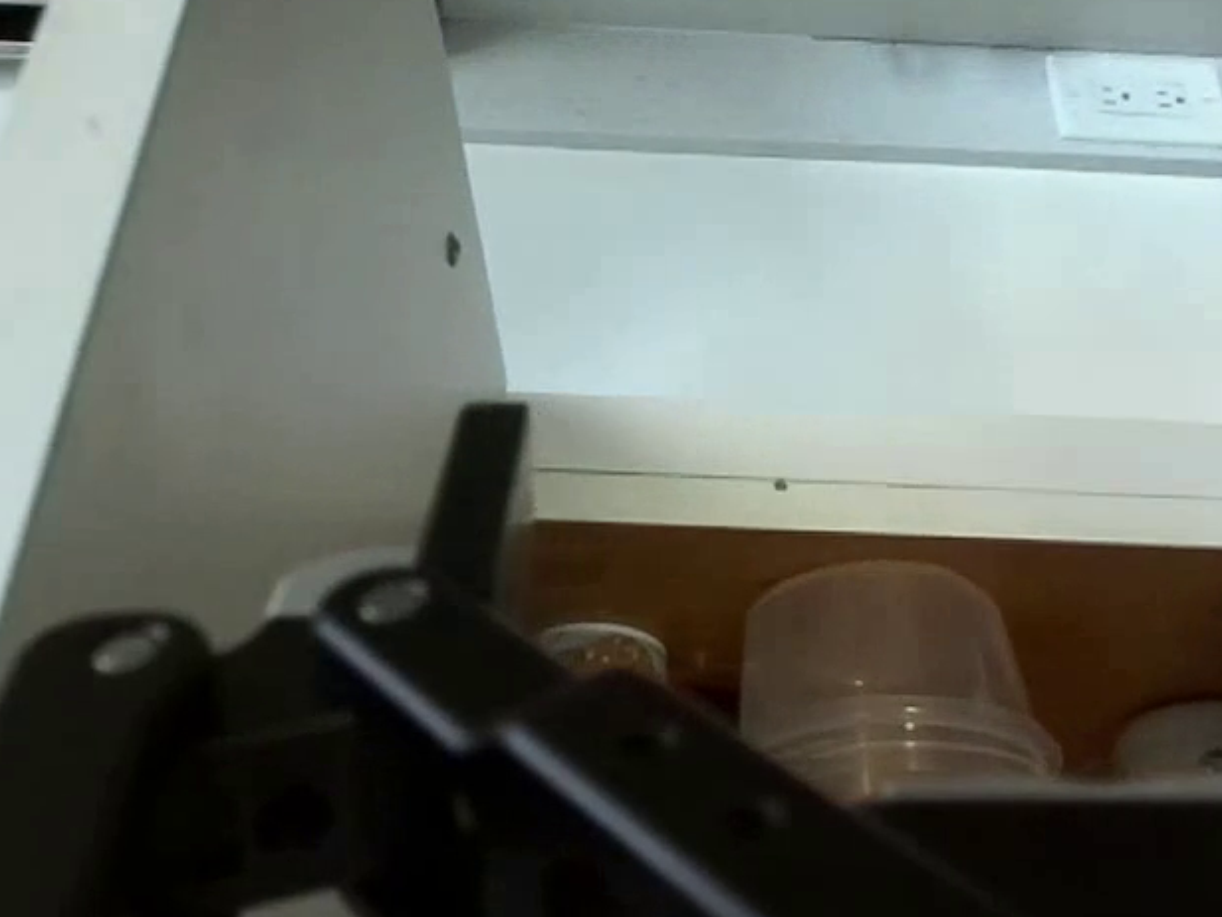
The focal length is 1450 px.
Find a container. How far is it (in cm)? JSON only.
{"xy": [885, 659], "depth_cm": 47.9}
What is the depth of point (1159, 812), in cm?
9.6
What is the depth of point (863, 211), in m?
0.984
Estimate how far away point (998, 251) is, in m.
0.972
